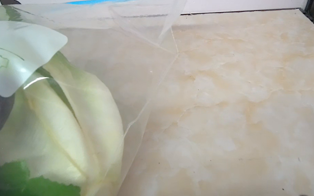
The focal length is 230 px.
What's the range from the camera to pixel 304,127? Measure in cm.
22.6 centimetres

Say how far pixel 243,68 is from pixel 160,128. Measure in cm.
14.1 centimetres

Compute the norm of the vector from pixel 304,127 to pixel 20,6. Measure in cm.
51.9 centimetres

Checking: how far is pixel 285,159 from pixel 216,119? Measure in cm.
7.4 centimetres

